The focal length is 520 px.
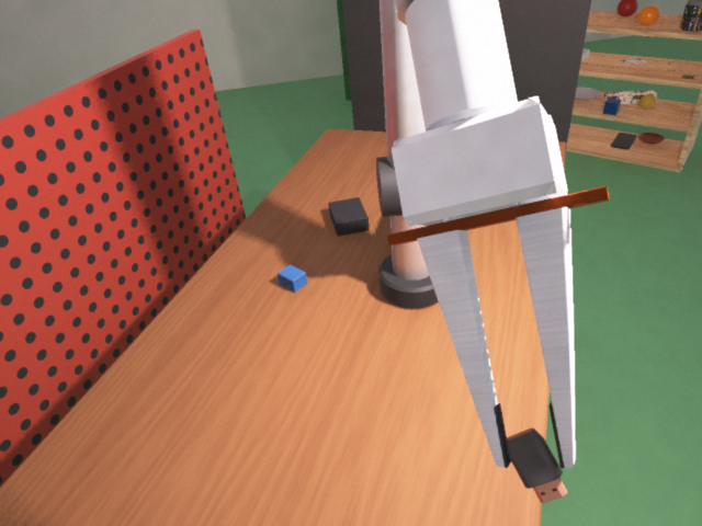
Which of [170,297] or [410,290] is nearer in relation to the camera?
[410,290]

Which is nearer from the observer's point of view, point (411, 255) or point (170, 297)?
point (411, 255)

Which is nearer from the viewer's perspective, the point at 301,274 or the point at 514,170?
the point at 514,170

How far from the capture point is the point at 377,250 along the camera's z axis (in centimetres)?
80.2

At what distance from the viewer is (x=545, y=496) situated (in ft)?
0.84

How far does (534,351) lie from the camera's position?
2.009 ft

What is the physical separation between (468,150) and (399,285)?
1.429ft

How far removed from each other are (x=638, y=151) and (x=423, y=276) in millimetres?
1957

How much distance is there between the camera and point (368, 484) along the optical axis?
19.58 inches

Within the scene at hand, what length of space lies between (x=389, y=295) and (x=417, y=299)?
38mm

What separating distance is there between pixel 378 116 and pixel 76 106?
2.364 ft

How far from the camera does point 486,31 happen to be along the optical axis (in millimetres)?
251

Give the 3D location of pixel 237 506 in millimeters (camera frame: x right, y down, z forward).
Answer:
(-107, 230, 491)

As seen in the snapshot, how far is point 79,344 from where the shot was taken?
3.191 ft

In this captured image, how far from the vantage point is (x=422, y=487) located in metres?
0.49

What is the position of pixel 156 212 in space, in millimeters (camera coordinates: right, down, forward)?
(-419, -110, 1121)

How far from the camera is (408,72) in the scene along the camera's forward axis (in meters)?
0.52
